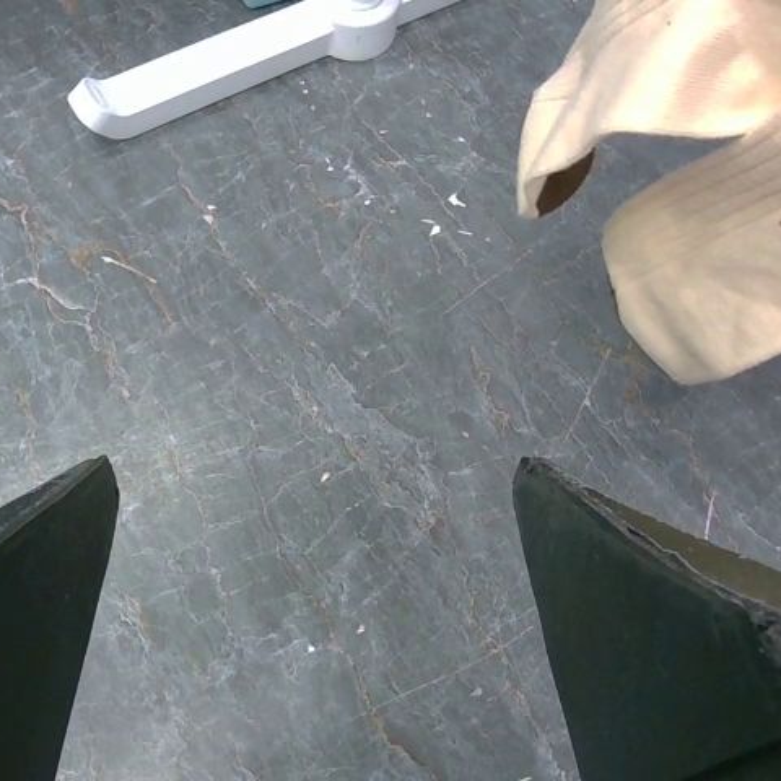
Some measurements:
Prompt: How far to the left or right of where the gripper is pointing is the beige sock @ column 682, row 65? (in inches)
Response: My estimate is 4.1 in to the right.

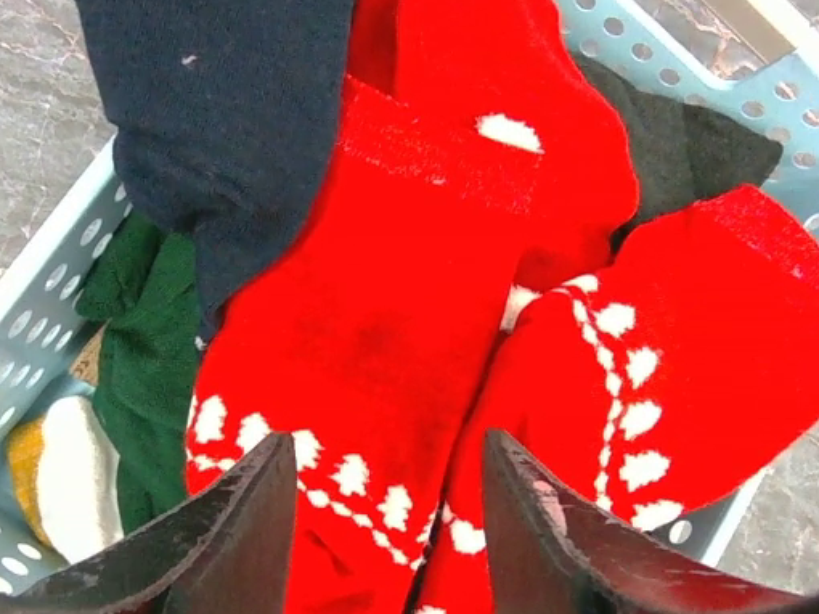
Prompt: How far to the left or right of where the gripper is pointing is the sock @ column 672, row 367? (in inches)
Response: My estimate is 3.2 in to the right.

